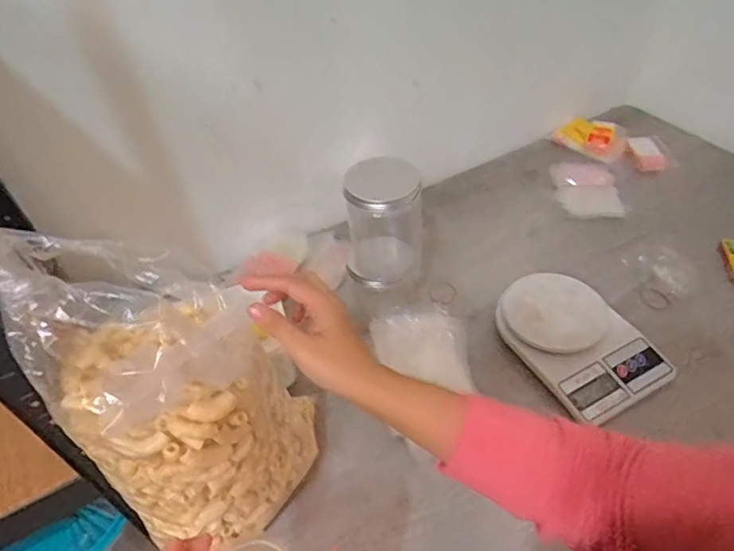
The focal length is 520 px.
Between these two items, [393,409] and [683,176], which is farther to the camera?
[683,176]

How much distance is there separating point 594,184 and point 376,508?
2.317 feet

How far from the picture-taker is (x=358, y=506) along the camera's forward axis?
587mm

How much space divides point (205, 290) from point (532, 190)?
25.82 inches

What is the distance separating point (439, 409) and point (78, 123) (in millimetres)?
545

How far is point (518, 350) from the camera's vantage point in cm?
69.6

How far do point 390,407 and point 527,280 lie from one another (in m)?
0.439

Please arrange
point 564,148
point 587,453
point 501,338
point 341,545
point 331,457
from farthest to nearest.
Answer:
1. point 564,148
2. point 501,338
3. point 331,457
4. point 341,545
5. point 587,453

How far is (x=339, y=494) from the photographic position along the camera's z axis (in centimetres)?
60.0

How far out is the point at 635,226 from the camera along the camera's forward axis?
0.856m

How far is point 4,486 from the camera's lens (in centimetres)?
53.6

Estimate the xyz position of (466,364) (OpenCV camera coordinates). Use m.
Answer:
(0.132, 0.117, 0.689)

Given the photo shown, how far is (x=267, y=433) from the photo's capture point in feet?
1.544

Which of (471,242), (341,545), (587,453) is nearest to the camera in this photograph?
(587,453)

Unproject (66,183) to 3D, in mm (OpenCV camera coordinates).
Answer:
(-377, -115, 656)

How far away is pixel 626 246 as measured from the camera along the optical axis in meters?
0.830

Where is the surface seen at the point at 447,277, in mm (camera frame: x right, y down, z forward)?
(122, 3, 794)

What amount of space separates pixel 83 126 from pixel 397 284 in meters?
0.436

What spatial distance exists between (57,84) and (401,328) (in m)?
0.504

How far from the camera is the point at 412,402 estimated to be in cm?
38.0

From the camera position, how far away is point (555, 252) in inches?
32.59

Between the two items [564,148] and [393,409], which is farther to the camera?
[564,148]

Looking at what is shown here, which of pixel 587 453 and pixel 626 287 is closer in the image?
pixel 587 453
